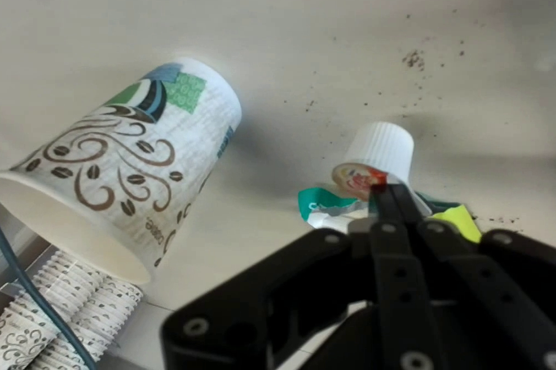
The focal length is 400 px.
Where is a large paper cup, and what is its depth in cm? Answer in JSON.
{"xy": [103, 187], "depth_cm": 17.4}
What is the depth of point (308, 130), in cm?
24.6
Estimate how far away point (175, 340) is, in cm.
8.0
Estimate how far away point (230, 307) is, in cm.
9.1
